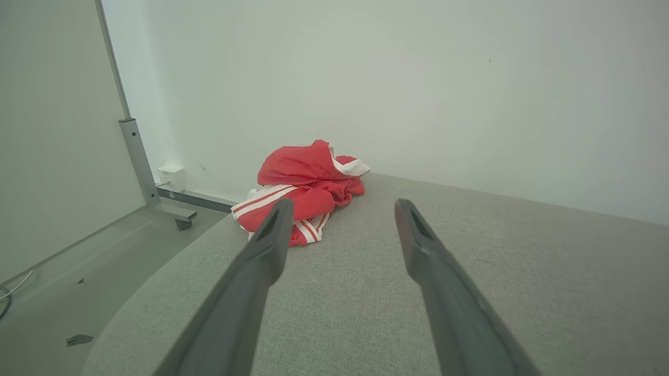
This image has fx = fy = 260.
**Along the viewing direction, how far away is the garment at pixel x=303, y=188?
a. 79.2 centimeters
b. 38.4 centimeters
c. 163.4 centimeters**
b

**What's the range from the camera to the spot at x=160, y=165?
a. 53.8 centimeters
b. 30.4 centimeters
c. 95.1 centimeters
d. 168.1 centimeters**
c

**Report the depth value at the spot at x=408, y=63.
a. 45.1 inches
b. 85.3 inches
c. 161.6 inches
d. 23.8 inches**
d

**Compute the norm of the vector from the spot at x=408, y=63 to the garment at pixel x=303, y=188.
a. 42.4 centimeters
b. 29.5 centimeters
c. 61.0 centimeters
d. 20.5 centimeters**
a

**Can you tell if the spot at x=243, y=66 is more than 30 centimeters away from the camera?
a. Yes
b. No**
a

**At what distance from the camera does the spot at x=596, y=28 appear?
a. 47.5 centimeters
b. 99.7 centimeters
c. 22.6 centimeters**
a

